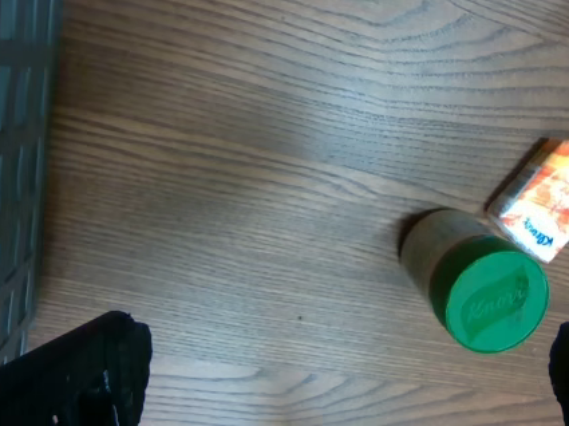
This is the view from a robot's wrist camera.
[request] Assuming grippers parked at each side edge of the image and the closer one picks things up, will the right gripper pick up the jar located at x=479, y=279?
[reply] Yes
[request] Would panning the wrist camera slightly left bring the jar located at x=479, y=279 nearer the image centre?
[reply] No
